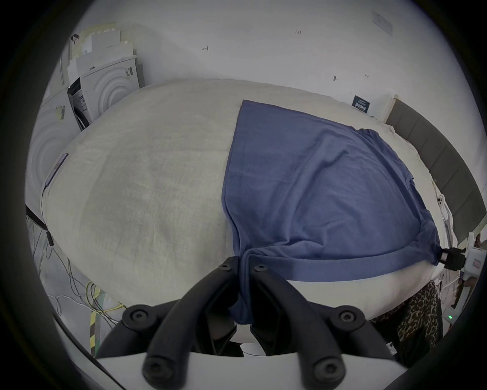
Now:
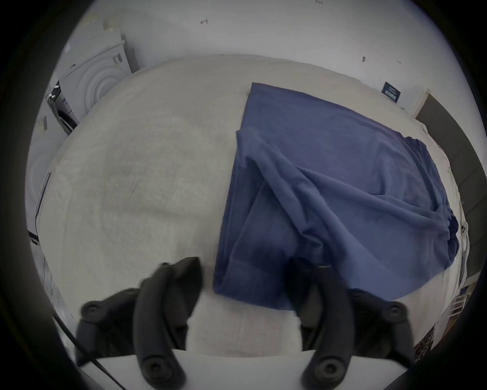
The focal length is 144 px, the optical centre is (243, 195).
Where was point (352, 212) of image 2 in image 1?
[299, 153]
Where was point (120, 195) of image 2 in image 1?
[167, 145]
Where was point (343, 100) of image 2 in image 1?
[306, 109]
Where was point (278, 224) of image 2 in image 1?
[258, 153]
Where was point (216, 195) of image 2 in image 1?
[227, 143]
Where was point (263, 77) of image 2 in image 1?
[251, 96]
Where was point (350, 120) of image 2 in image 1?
[306, 119]
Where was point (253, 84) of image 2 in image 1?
[244, 100]
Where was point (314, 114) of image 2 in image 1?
[281, 116]
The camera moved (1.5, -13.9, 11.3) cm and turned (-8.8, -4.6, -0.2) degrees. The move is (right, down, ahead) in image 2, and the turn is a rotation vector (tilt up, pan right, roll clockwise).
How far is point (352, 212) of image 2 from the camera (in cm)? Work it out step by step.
Match in image 1: (299, 153)
Lens distortion: too large to triangulate
Estimated depth ≈ 12.5 cm
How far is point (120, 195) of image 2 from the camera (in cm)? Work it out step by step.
Match in image 1: (167, 145)
Lens distortion: too large to triangulate
Estimated depth ≈ 13.3 cm
